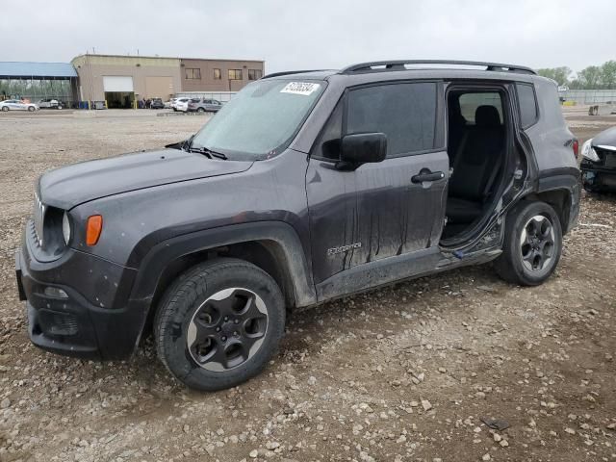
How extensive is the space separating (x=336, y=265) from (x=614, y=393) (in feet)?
6.06

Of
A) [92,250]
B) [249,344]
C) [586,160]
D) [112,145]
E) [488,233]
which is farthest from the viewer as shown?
[112,145]

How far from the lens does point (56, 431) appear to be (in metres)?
2.75

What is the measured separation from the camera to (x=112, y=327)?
106 inches

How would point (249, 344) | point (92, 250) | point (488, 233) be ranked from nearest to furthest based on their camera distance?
point (92, 250)
point (249, 344)
point (488, 233)

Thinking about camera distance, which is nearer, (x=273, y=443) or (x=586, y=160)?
(x=273, y=443)

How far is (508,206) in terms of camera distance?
4.30 meters

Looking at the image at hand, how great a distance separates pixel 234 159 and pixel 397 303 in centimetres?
190

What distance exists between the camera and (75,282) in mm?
2639

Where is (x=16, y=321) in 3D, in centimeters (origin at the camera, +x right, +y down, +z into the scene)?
(-226, 71, 394)

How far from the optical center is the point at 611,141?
750 cm

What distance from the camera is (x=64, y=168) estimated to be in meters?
3.48

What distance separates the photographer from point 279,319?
10.3 ft

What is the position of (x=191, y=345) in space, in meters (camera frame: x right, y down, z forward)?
(-0.66, 0.65, 2.88)

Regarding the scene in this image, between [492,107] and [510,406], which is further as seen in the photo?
[492,107]

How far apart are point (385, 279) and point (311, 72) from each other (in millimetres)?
1633

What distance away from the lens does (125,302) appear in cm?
266

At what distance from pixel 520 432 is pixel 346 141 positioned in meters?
1.90

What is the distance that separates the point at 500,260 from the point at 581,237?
2306 mm

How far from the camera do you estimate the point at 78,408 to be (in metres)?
2.95

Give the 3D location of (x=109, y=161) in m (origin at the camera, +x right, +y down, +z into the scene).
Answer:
(-1.38, -0.48, 3.53)

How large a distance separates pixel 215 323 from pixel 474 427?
5.07ft

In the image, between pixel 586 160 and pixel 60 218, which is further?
pixel 586 160
